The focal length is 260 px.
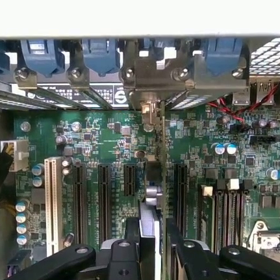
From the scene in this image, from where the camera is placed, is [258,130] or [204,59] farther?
[258,130]

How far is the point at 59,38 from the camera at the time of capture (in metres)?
0.057

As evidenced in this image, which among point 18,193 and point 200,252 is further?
point 18,193

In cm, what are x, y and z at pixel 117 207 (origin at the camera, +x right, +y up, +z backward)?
(-1.8, -5.6, -21.0)

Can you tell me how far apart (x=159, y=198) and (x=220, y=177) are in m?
0.090

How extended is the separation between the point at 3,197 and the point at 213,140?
173mm

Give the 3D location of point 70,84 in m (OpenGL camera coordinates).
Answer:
(-0.027, 0.022, -0.100)

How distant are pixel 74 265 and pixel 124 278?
22 millimetres

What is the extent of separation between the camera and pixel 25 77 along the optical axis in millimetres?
96

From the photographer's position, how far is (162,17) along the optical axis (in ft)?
0.181

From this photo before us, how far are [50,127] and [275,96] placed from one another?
0.579ft

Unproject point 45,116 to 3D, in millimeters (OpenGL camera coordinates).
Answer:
(-77, 19, -206)

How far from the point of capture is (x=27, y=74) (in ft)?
0.317

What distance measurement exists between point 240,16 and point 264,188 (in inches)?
7.36

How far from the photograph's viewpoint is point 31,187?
0.207 m

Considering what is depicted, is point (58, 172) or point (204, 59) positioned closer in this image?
point (204, 59)

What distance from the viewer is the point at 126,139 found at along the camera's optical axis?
20.8cm

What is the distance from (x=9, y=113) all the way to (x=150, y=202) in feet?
0.459

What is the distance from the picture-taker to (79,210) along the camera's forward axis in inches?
8.14

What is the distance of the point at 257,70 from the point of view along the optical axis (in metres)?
0.159

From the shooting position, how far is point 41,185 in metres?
0.204
